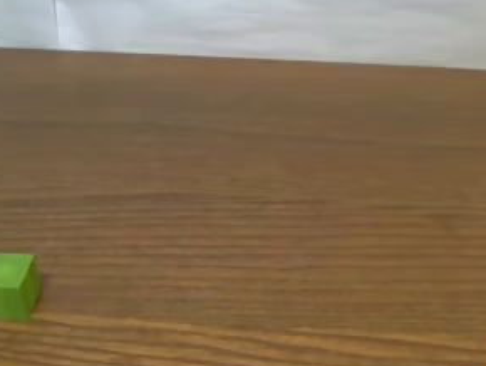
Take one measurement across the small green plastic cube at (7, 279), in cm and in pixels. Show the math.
Real size ≈ 3.5 cm
Edges: (7, 254), (7, 318)
Size in the image = 318 - 254 = 64 px
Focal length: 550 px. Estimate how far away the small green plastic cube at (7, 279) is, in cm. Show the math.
Depth = focal length · real size / size in the image = 550 · 3.5 / 64 = 30.1 cm
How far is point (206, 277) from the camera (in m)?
0.34
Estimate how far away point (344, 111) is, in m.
0.54
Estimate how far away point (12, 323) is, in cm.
30.9
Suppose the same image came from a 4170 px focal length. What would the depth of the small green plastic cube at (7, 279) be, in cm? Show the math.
Depth = focal length · real size / size in the image = 4170 · 3.5 / 64 = 228.0 cm
